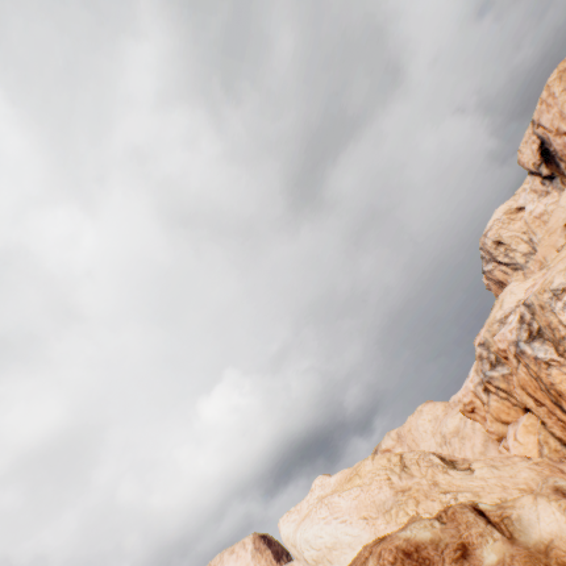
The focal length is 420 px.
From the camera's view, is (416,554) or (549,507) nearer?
(416,554)

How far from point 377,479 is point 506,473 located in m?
9.29

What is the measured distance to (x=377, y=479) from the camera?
32318 millimetres

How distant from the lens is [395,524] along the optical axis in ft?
98.1

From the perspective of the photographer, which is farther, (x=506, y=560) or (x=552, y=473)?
(x=552, y=473)

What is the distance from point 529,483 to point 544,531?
23.7ft

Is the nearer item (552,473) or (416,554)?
(416,554)

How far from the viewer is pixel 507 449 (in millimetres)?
55314

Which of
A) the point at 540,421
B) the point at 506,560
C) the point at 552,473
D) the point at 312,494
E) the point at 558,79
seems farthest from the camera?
the point at 558,79

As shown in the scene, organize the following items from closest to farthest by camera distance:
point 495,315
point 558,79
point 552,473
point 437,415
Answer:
1. point 552,473
2. point 495,315
3. point 437,415
4. point 558,79

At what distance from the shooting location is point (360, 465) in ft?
117

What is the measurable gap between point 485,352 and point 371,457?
31.4 m

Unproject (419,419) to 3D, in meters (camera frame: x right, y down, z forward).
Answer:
(25.17, 25.30, 77.49)

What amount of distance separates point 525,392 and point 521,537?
28.0m

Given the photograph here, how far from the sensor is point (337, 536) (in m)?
31.3

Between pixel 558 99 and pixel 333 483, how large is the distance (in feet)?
271

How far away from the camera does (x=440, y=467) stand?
31947 mm

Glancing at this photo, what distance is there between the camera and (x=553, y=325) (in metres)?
38.4

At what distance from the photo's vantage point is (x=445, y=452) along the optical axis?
66954 mm

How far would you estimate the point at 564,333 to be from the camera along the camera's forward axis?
37.3 meters

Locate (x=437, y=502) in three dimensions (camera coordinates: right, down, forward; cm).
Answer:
(1114, 1583, 3010)

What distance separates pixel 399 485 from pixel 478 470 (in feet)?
19.5

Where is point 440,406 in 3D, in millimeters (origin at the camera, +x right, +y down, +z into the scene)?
(28163, 22171, 75235)
